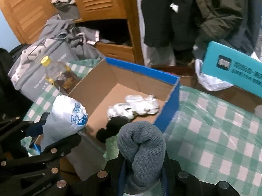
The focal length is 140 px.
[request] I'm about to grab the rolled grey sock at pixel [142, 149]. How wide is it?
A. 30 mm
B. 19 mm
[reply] A
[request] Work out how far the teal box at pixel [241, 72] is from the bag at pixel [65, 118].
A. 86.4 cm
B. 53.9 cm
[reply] B
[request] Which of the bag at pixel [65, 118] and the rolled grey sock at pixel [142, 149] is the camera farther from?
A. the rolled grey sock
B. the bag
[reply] B
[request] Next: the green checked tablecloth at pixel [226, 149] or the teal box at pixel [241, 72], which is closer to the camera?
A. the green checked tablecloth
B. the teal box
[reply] A
